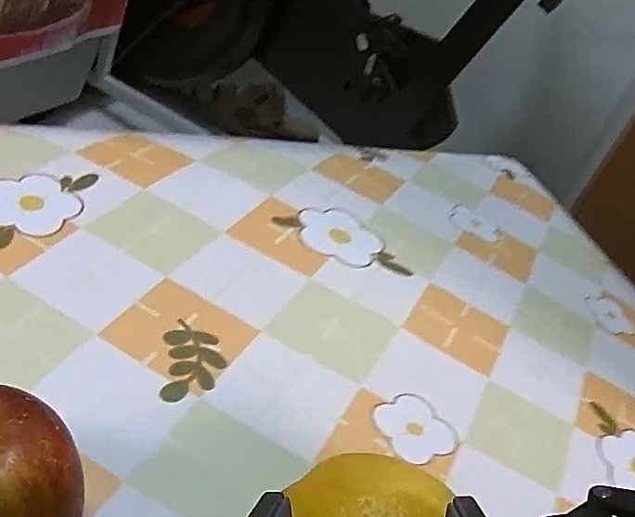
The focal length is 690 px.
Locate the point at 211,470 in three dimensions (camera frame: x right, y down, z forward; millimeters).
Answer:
(-43, 83, 266)

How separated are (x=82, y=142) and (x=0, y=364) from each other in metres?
0.19

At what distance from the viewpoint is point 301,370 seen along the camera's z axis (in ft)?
1.07

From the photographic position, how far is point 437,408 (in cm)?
33.4

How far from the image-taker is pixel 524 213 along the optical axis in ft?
1.79

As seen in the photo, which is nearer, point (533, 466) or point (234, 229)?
point (533, 466)

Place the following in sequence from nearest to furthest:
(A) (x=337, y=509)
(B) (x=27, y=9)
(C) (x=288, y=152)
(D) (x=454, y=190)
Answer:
(A) (x=337, y=509) → (C) (x=288, y=152) → (D) (x=454, y=190) → (B) (x=27, y=9)

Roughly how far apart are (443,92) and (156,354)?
980 mm

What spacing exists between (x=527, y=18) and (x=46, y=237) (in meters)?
1.20

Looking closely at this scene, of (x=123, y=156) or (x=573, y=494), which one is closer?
(x=573, y=494)

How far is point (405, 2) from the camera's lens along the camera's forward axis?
137.4 cm

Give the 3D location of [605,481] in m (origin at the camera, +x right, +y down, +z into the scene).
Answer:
(0.152, 0.115, 0.330)

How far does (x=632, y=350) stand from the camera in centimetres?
43.9

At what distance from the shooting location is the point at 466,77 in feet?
4.60

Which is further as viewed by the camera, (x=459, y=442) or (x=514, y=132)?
(x=514, y=132)

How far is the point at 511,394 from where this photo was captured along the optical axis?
362mm

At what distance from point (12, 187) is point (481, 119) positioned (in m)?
1.21

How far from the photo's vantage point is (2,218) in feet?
1.11

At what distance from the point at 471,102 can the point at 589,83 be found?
0.26 m

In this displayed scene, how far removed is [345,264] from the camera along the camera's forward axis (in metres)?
0.40

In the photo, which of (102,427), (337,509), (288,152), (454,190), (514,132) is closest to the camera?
(337,509)

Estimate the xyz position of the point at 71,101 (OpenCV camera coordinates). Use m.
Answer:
(-0.482, -0.315, 1.283)

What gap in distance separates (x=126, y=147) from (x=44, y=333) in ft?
0.56
